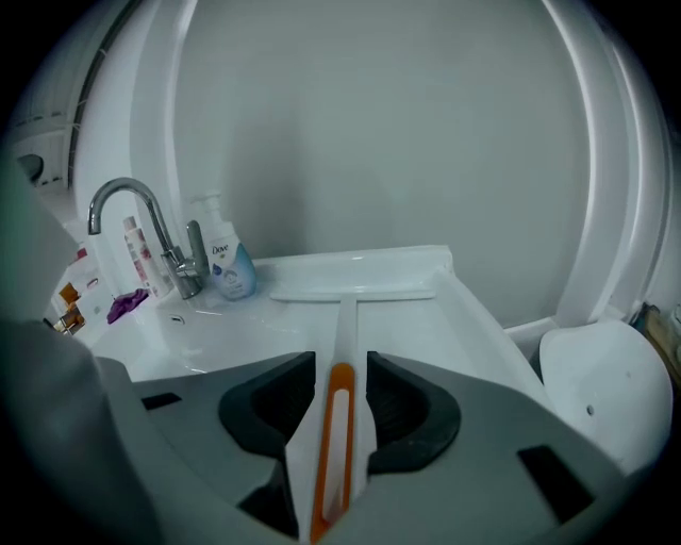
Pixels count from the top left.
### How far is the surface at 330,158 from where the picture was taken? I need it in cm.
About 29.8 cm.

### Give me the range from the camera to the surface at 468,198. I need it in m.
I'd estimate 0.290 m.

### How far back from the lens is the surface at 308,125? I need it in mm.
Maybe 269 mm.

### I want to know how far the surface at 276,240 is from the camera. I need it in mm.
The surface at 276,240 sits about 398 mm away.

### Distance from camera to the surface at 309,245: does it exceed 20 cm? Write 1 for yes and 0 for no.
1

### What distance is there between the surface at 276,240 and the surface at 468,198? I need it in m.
Estimated: 0.479 m.

